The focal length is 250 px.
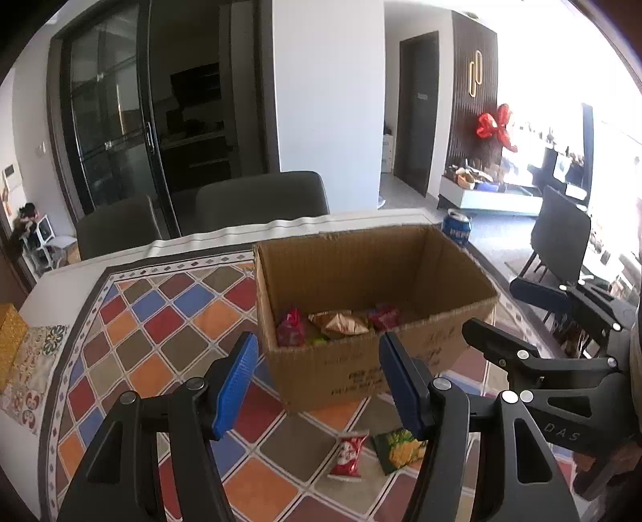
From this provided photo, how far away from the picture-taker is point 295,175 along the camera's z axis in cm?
64.3

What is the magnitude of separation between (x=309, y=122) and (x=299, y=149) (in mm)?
164

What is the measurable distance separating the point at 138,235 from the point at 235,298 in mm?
521

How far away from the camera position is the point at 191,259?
515 millimetres

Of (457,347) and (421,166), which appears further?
(421,166)

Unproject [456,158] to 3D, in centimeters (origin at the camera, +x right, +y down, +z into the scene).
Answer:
(144.4, -119.2, 208.1)

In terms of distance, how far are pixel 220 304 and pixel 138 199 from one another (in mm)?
551

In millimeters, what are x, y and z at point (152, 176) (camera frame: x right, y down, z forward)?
(-1001, -588, 1166)

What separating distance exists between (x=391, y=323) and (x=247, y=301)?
0.238 metres

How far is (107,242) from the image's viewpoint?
0.607m

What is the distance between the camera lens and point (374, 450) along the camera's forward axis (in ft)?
0.723

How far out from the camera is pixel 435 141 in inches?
85.56

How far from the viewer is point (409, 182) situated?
309.2 centimetres

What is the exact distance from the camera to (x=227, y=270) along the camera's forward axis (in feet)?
1.570

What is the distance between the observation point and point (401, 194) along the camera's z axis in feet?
8.892

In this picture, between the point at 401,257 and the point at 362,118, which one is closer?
the point at 401,257

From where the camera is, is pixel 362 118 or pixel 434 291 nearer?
pixel 434 291

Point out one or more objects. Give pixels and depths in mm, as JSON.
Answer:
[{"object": "cardboard box", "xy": [373, 317], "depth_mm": 336}, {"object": "red packet", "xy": [348, 456], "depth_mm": 203}]
